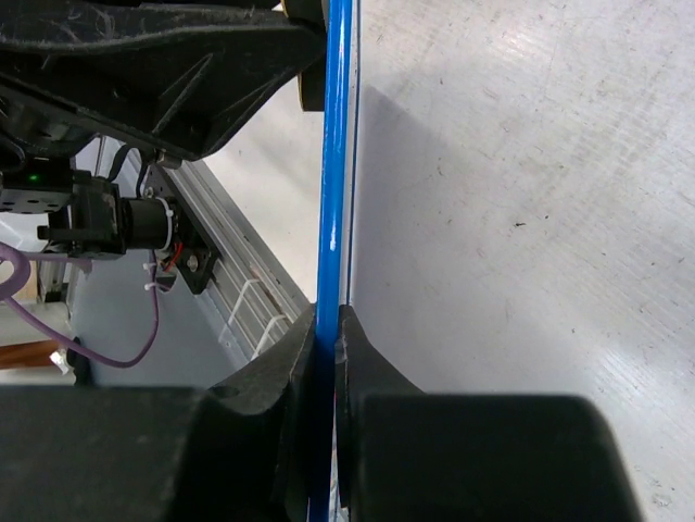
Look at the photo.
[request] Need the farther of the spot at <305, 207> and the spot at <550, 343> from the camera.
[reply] spot at <305, 207>
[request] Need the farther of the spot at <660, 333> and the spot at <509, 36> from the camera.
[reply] spot at <509, 36>
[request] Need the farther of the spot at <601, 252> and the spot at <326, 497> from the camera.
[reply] spot at <601, 252>
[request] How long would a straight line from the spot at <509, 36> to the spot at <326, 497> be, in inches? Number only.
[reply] 10
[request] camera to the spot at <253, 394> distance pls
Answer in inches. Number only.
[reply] 3
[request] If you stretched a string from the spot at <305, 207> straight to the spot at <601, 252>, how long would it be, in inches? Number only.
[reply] 9
